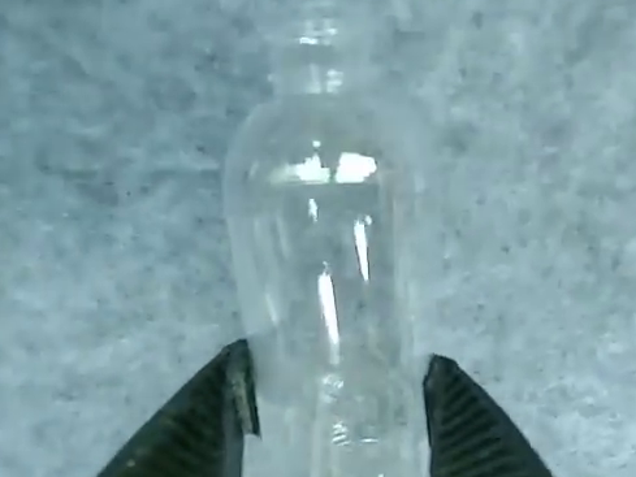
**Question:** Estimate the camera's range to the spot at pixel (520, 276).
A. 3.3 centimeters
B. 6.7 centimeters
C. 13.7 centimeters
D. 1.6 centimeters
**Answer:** C.

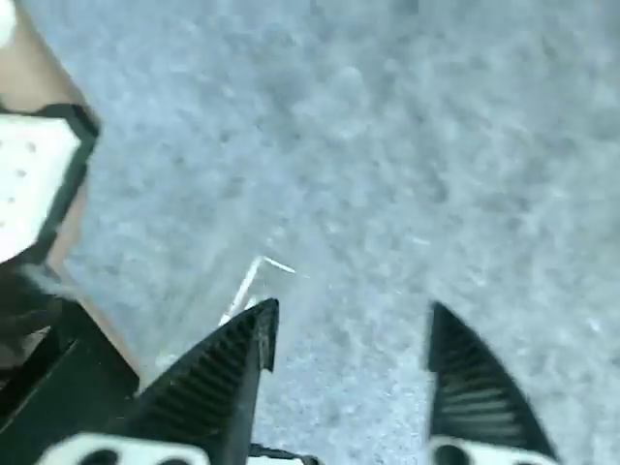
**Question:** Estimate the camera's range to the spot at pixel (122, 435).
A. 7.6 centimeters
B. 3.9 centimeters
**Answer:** A.

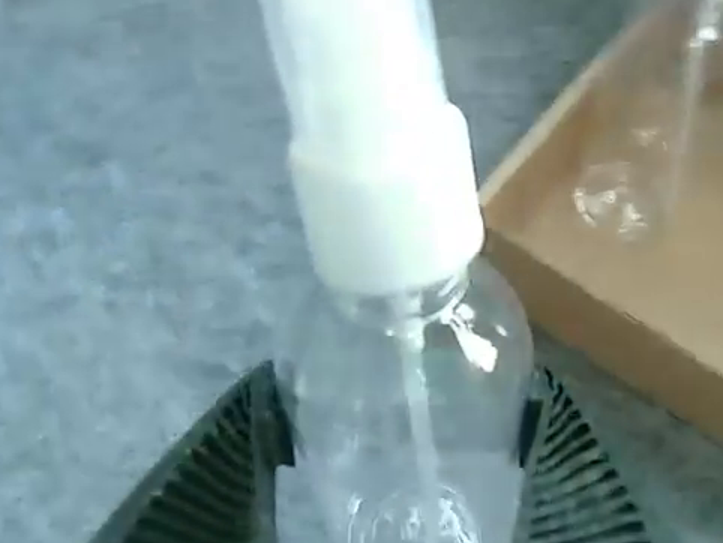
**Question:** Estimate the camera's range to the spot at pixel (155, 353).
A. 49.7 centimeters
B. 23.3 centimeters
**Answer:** B.

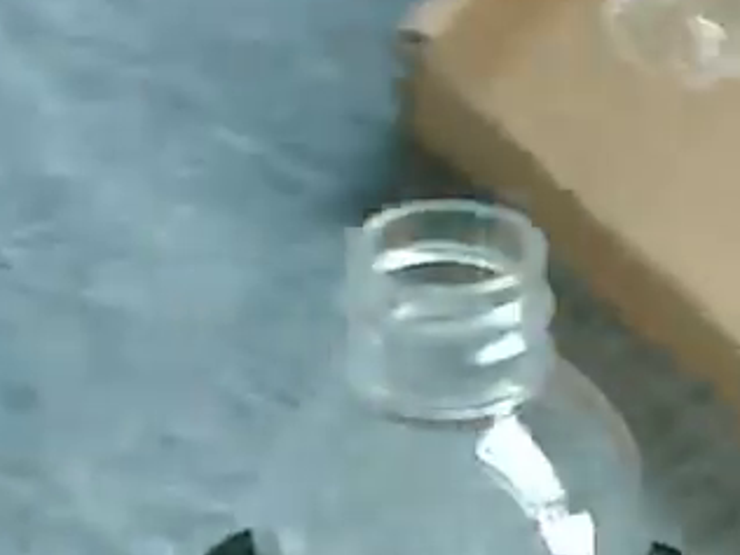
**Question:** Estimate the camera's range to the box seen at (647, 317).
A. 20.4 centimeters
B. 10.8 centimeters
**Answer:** A.

